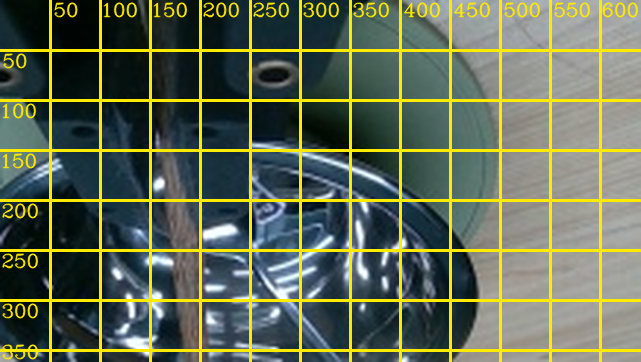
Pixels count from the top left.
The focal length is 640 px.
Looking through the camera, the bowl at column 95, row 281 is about 20 centimeters away.
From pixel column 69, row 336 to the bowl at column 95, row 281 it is 2 centimeters.
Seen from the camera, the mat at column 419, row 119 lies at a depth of 19 centimeters.
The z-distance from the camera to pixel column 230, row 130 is 8 centimeters.
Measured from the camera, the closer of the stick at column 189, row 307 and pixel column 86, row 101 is pixel column 86, row 101.
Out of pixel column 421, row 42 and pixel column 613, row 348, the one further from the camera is pixel column 613, row 348.
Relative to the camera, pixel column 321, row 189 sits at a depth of 19 centimeters.
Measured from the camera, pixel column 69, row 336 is 19 centimeters away.
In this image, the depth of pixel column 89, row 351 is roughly 20 centimeters.
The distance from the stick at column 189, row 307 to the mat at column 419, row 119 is 8 centimeters.
